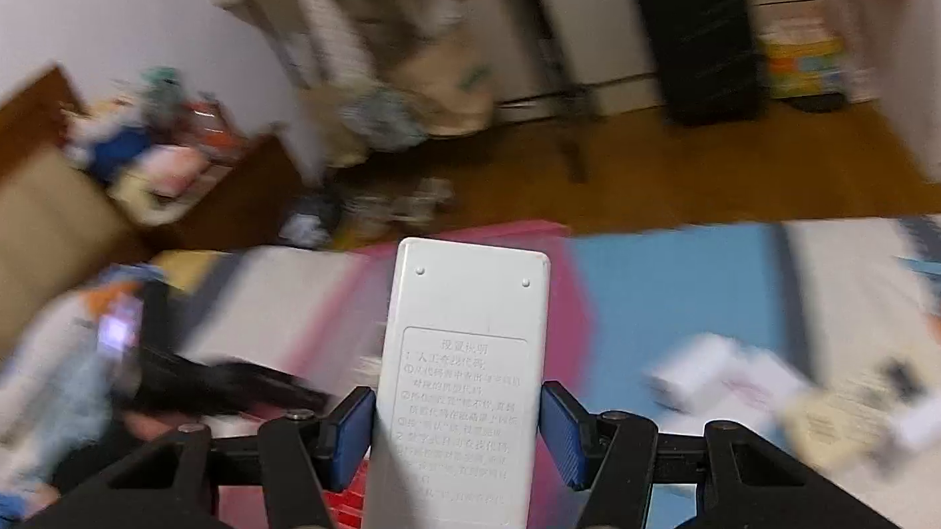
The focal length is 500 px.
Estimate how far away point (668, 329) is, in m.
0.38
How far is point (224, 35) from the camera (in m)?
1.50
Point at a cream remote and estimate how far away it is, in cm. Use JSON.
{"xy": [452, 458], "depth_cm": 12.5}
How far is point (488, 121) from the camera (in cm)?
162.5
